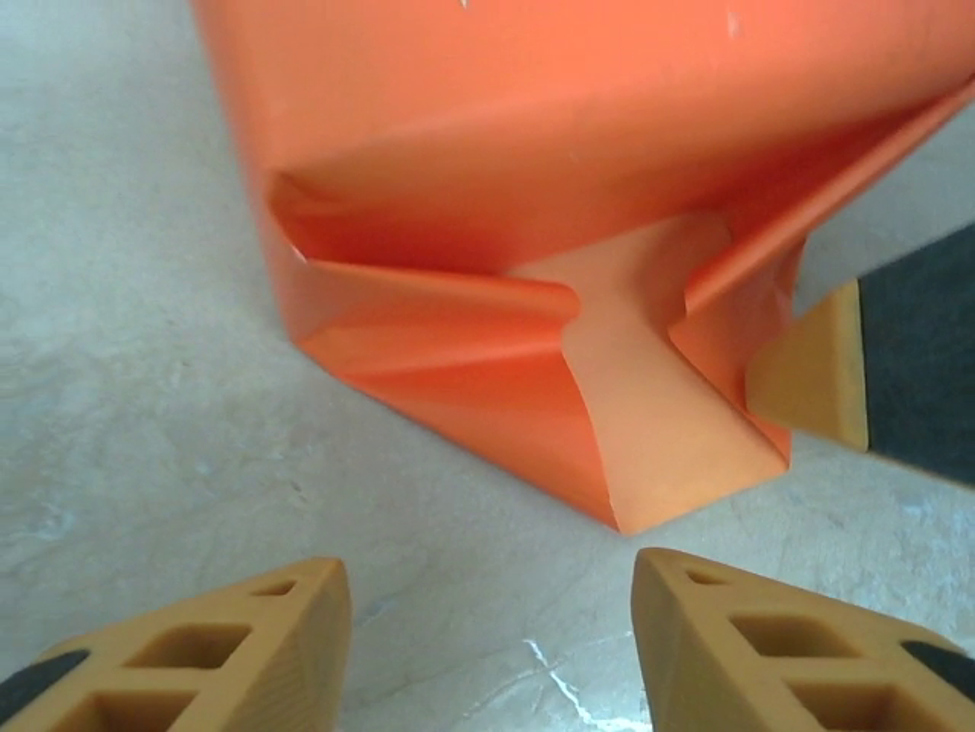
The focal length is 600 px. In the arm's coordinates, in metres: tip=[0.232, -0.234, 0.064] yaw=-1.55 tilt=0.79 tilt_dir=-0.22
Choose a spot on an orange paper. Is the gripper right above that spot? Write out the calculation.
Orange paper: pixel (537, 212)
Spot straight below the gripper: (436, 569)
Offset right in the image ≈ 0.009 m
Offset up in the image ≈ 0.068 m
Image right, in the arm's axes = (cos(yaw), sin(yaw)) = (cos(-1.55), sin(-1.55)) = (0.021, -1.000)
Image up, in the arm's axes = (-sin(yaw), cos(yaw)) = (1.000, 0.021)
Move = offset right × image right + offset up × image up = 0.009 × (0.021, -1.000) + 0.068 × (1.000, 0.021) = (0.068, -0.008) m
New position = tip + move = (0.232, -0.234) + (0.068, -0.008) = (0.300, -0.242) m
Distance to move = √(0.068² + (-0.008)²) = 0.068 m
Lined up (within 0.02 m)? 0.068 ≥ 0.02, so no
